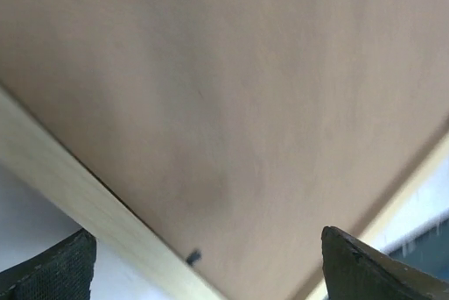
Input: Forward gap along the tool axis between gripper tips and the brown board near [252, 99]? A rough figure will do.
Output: 6 centimeters ahead.
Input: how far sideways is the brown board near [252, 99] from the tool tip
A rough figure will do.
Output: Just about 2 centimeters right.
